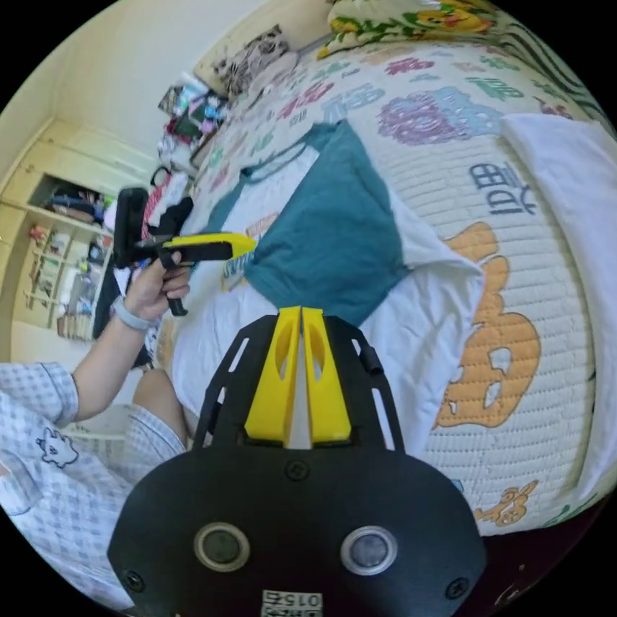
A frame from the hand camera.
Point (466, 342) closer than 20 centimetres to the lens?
Yes.
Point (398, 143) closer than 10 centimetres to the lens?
No.
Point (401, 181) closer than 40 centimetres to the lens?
Yes.
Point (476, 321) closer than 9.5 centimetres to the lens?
No.
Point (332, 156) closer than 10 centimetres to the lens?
No.
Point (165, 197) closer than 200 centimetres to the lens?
Yes.
